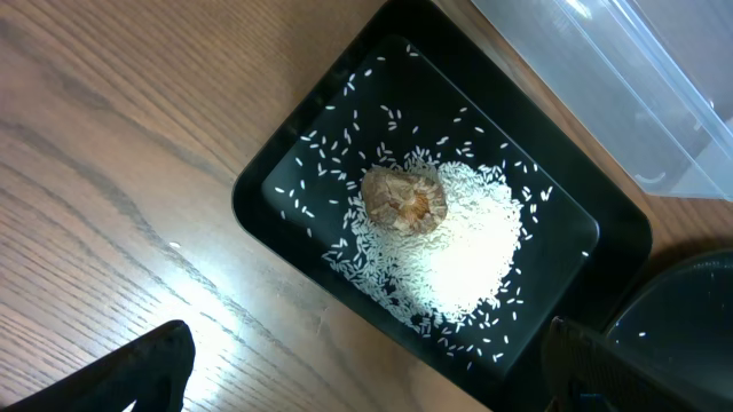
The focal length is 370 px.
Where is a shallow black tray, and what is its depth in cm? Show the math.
Position in the image: (441, 80)
Opposite edges: (309, 95), (606, 321)
Size in pixels = √((606 − 309)² + (321 − 95)²) = 373 px
Actual size ≈ 28.2 cm
Depth = focal length × actual size ÷ size in pixels = 370 × 28.2 ÷ 373 = 28.0 cm
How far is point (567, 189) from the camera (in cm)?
30.7
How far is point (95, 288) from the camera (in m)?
0.239
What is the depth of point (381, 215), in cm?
25.7
